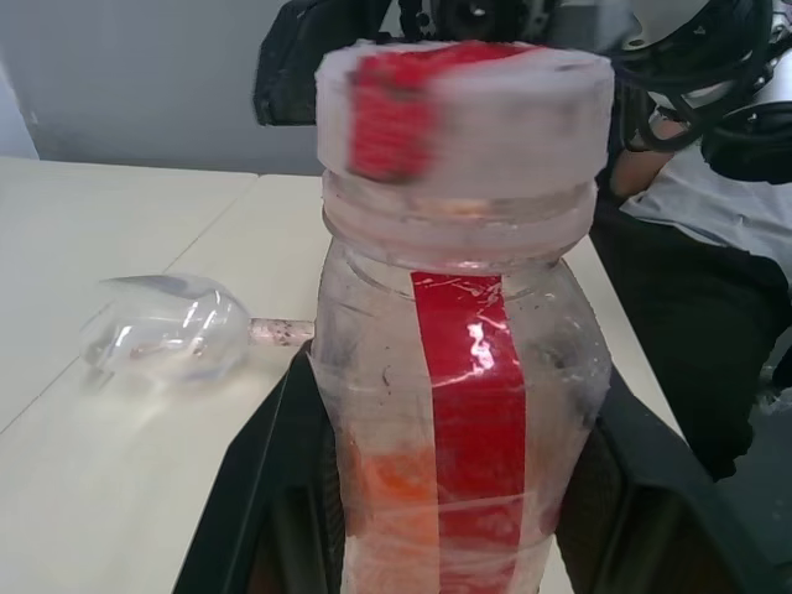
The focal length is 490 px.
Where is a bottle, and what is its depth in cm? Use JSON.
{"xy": [460, 359], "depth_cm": 5.8}
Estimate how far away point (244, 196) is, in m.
0.555
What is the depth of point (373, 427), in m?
0.062
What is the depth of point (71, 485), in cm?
24.0
